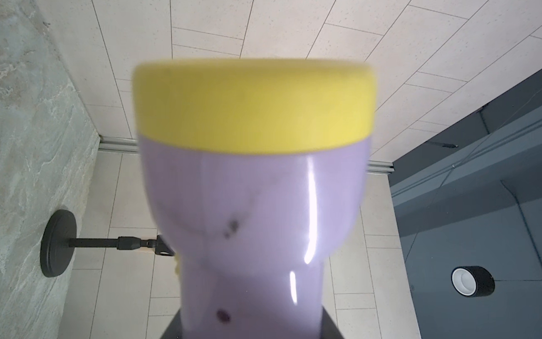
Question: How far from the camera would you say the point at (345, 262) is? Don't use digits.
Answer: eight hundred sixty millimetres

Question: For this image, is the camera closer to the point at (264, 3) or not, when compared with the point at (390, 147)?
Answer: yes

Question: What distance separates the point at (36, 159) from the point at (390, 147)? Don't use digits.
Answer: eight hundred seventy-eight millimetres

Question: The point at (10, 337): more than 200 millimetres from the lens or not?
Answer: yes

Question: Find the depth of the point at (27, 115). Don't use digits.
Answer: three hundred seventy-five millimetres

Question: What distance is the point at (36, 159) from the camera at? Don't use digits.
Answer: four hundred ten millimetres

